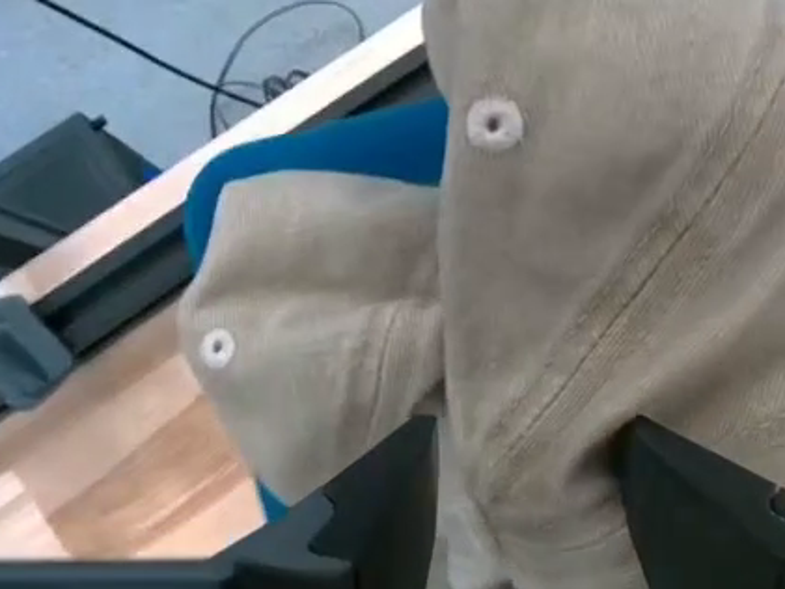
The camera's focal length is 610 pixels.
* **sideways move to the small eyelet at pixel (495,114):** 0.3 in to the left.
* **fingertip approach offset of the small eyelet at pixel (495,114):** 0.2 in.
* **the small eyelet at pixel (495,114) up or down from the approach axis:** Up.
